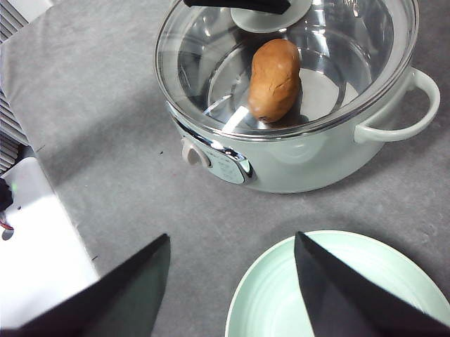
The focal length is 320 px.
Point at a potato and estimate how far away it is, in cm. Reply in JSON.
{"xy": [275, 63], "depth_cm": 32.5}
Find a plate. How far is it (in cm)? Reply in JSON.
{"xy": [268, 308], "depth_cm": 32.0}
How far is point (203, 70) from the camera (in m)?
0.396
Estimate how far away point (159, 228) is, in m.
0.393
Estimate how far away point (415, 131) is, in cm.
24.1
